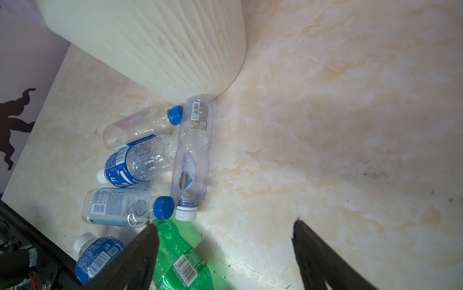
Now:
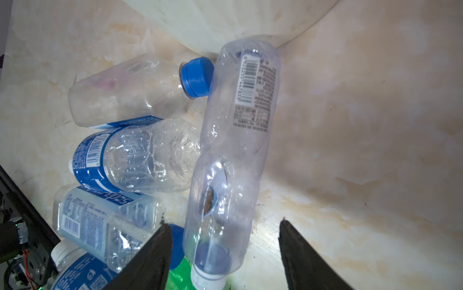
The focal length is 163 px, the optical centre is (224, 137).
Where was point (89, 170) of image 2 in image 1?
[117, 166]
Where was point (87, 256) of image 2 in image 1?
[102, 238]
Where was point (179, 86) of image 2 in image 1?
[167, 120]
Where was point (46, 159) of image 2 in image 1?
[63, 190]
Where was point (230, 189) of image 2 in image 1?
[191, 157]
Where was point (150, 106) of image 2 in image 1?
[153, 130]
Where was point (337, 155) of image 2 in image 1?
[244, 141]
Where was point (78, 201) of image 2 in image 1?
[104, 192]
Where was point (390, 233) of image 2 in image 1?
[269, 170]
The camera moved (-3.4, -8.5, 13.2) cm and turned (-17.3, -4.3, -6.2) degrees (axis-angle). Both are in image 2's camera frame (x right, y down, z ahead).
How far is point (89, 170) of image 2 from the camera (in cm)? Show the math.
In image 1: (117, 166)
Lens distortion: small
Corrected for the turn = (117, 166) rotated by (17.3, 4.3, 6.2) degrees = (134, 106)
Shift in y = 106 - 170 = -64 px
Pixels from centre = 106 - 137 = -31 px
Depth = (focal length · move down - pixels from centre · move ahead) / shift = (163 · (-8.5) - (-31) · 13.2) / (-64) = (-1385.5 - (-409.2)) / (-64) = -976.3 / (-64) = 15.3 cm
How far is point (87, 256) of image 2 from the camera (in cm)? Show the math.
In image 1: (102, 238)
Lens distortion: small, but non-square pixels can throw off triangulation
Depth by eye ≈ 19.2 cm
